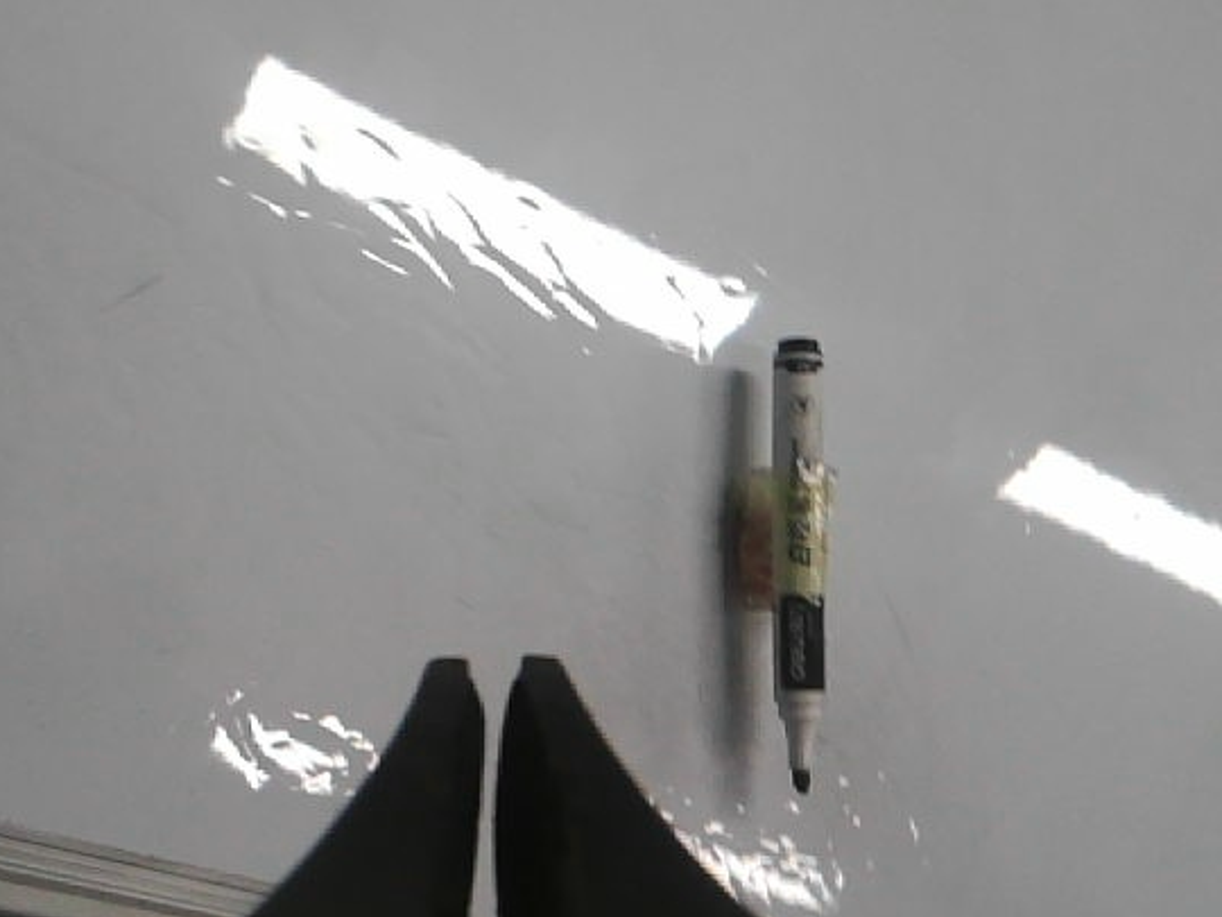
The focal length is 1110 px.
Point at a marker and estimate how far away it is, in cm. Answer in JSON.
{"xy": [802, 483], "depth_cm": 33.4}
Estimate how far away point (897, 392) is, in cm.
38.8
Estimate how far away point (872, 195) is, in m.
0.395
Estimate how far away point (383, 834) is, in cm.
7.9
